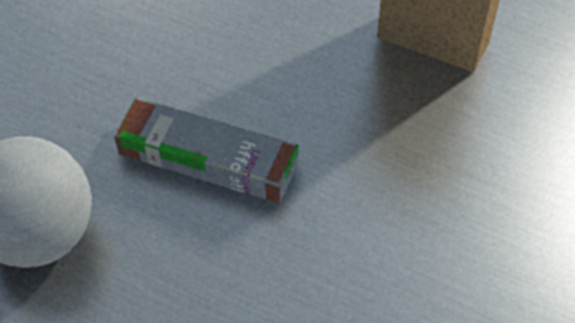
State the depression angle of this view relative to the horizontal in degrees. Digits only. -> 55
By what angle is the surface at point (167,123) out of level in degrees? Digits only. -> 0
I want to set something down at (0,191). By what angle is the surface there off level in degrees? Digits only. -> 24
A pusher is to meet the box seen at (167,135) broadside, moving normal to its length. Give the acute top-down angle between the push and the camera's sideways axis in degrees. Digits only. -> 69
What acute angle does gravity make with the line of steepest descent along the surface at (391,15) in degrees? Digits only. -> 0
